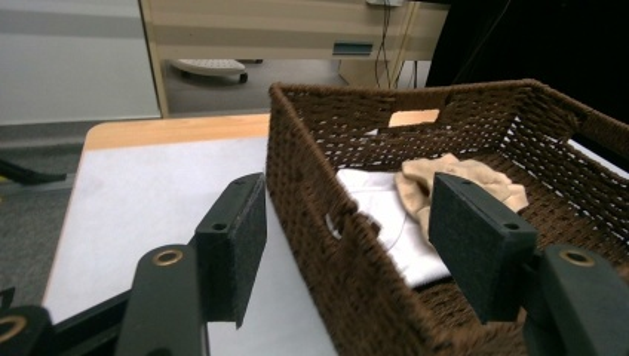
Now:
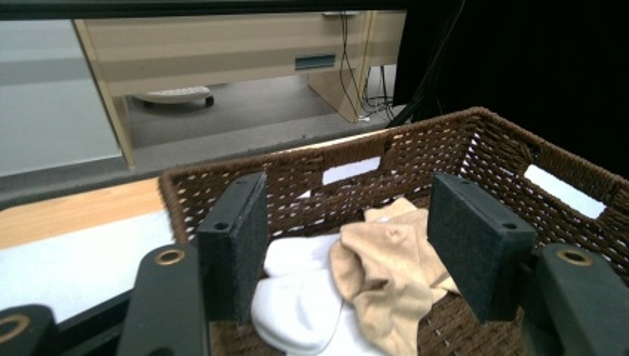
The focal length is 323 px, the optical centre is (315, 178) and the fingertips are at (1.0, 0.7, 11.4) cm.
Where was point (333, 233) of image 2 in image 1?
[389, 172]
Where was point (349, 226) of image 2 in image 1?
[410, 162]
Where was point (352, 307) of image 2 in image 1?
[414, 221]
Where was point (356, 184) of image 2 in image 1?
[416, 132]
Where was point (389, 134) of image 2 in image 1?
[451, 89]
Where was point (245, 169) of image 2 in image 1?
[333, 96]
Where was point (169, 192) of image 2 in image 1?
[281, 97]
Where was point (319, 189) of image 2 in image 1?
[385, 129]
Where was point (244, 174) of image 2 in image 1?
[330, 101]
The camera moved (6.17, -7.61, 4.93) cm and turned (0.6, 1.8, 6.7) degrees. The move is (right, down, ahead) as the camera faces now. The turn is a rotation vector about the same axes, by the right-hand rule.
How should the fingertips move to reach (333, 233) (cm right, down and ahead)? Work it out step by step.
Match in image 1: (389, 172)
Lens distortion: small
Without the rotation = (389, 172) rotated by (-0.6, -1.8, -6.7) degrees = (377, 167)
Parallax in y = 167 - 233 = -66 px
Pixels from centre = 167 - 178 = -11 px
Depth = (focal length * move down - pixels from centre * move ahead) / parallax = (323 * (-7.61) - (-11) * 4.93) / (-66) = (-2458.03 - (-54.23)) / (-66) = -2403.8 / (-66) = 36.4 cm
Right of the camera = (x - centre x) * depth / focal length = (333 - 315) * 36.4 / 323 = 2.0 cm
Down from the camera = (y - centre y) * depth / focal length = (233 - 178) * 36.4 / 323 = 6.2 cm
From the fingertips = (right, down, depth) - fingertips = (2.0, 6.2, 36.4) - (1.0, 0.7, 11.4) = (1.0, 5.5, 25.0) cm
Between the fingers? no
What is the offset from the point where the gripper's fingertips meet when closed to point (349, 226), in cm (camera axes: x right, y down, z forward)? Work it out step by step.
Match in image 1: (410, 162)
Lens distortion: small
Without the rotation = (410, 162) rotated by (-0.6, -1.8, -6.7) degrees = (397, 155)
Parallax in y = 155 - 226 = -71 px
Pixels from centre = 155 - 178 = -23 px
Depth = (focal length * move down - pixels from centre * move ahead) / parallax = (323 * (-7.61) - (-23) * 4.93) / (-71) = (-2458.03 - (-113.39)) / (-71) = -2344.64 / (-71) = 33.0 cm
Right of the camera = (x - centre x) * depth / focal length = (349 - 315) * 33.0 / 323 = 3.5 cm
Down from the camera = (y - centre y) * depth / focal length = (226 - 178) * 33.0 / 323 = 4.9 cm
From the fingertips = (right, down, depth) - fingertips = (3.5, 4.9, 33.0) - (1.0, 0.7, 11.4) = (2.5, 4.2, 21.6) cm
Between the fingers? no
